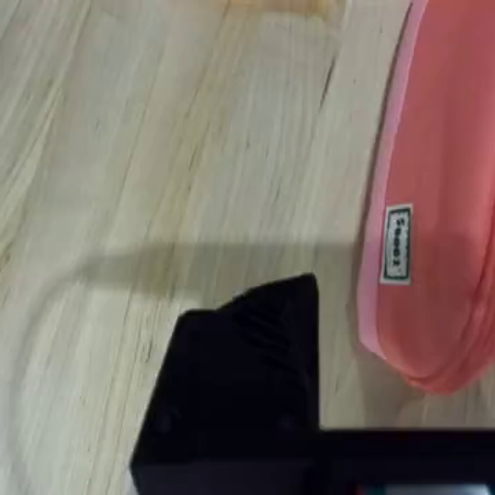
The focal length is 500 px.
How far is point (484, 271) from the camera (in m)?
0.186
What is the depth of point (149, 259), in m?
0.262
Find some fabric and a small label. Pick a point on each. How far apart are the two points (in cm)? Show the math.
Fabric: at (477, 129), depth ~ 20.0 cm
Small label: at (398, 213), depth ~ 23.7 cm
Offset across the image ~ 4.0 cm
Depth offset = 23.7 - 20.0 = 3.7 cm
Total distance = sqrt(offset across the image**2 + depth offset**2) = sqrt(4.0**2 + 3.7**2) = 5.4 cm
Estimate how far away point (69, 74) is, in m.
0.270
